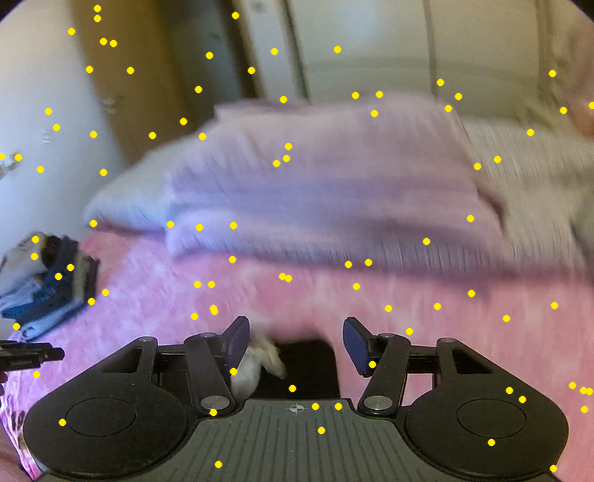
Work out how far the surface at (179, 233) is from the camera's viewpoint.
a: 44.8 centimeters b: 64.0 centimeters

b: 64.0 centimeters

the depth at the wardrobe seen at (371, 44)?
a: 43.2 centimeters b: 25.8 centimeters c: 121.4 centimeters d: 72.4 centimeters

c: 121.4 centimeters

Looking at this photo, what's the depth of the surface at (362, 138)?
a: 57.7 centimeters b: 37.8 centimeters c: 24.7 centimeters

b: 37.8 centimeters

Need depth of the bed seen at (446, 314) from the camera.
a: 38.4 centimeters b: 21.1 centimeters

a: 38.4 centimeters

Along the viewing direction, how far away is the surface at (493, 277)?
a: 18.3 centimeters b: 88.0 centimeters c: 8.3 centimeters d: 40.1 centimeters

d: 40.1 centimeters

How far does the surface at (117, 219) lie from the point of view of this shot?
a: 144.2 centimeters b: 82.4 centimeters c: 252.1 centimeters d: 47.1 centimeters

b: 82.4 centimeters

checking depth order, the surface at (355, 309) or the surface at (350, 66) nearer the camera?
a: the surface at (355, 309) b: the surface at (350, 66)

a: the surface at (355, 309)

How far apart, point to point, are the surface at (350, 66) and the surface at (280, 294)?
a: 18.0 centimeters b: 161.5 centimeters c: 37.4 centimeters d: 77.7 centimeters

b: 161.5 centimeters

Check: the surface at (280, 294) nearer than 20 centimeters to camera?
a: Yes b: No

b: No

